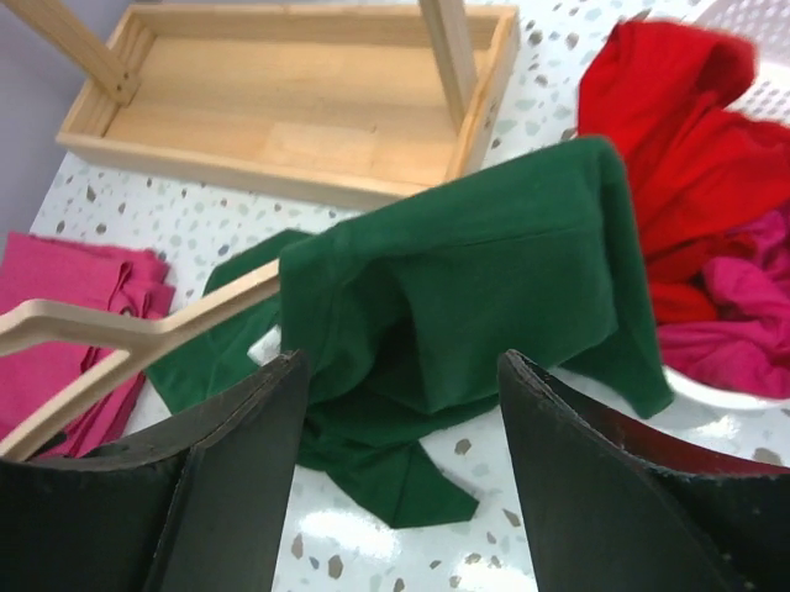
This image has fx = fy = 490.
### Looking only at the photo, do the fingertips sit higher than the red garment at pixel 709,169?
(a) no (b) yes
(a) no

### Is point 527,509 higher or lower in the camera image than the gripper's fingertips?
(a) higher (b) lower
(b) lower

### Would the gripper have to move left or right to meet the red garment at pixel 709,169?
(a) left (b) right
(b) right

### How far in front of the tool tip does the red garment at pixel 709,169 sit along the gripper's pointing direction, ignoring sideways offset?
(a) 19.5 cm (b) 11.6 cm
(a) 19.5 cm

